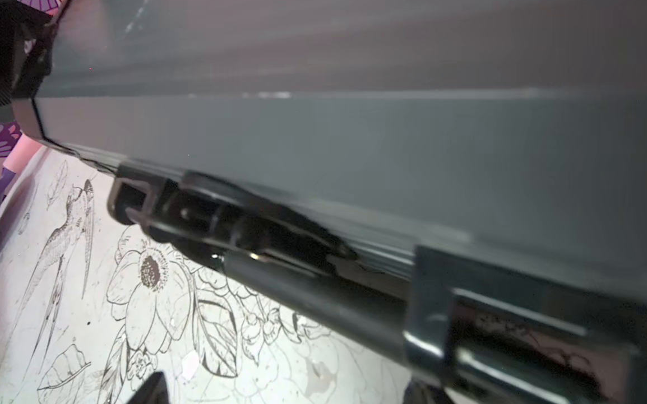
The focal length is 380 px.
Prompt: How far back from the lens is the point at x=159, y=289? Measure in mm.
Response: It's 214mm away.

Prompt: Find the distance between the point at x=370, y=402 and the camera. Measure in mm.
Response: Somewhere near 135mm.

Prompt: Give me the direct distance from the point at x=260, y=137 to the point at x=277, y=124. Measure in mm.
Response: The distance is about 5mm.

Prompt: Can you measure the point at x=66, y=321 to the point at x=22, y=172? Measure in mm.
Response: approx 270mm

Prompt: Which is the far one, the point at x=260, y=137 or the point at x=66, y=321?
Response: The point at x=66, y=321 lies farther out.

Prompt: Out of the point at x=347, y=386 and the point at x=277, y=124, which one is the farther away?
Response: The farther one is the point at x=347, y=386.

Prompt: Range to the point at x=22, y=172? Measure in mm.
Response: 422mm, roughly.

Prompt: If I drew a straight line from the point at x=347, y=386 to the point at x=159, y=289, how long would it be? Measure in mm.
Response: Approximately 128mm.

